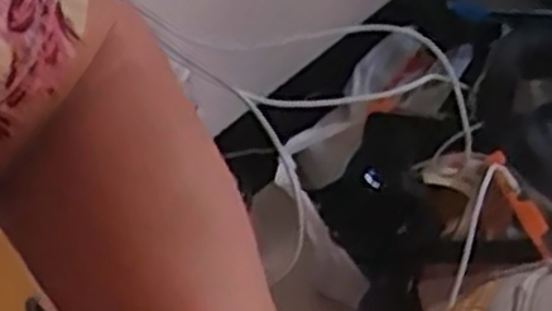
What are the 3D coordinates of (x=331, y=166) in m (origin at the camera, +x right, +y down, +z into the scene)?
(0.055, 0.011, 0.902)

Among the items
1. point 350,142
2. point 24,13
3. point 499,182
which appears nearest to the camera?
point 24,13

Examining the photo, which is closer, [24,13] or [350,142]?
[24,13]

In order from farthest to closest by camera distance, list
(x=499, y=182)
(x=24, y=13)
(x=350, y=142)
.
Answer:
1. (x=350, y=142)
2. (x=499, y=182)
3. (x=24, y=13)

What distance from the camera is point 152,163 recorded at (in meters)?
0.269

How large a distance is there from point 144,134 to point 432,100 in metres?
0.635

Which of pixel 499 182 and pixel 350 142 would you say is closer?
pixel 499 182

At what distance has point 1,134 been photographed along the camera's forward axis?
260 millimetres

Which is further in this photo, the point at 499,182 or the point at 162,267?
the point at 499,182

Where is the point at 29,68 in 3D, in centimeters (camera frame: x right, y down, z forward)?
(-6.9, -2.4, 25.4)

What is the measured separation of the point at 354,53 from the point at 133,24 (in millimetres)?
692

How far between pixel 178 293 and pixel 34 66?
0.247ft

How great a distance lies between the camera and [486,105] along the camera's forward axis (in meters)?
0.811

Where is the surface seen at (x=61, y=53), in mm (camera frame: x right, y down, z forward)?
(-62, -29, 262)

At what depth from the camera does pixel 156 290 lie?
252mm

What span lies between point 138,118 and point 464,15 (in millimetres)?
624

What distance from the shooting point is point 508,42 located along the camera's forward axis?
2.733 feet

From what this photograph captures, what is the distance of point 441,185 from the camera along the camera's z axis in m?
0.775

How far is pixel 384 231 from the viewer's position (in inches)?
28.07

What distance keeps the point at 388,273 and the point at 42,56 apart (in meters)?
0.552

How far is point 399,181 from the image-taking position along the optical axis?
2.226 feet

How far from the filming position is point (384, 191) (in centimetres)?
68.6
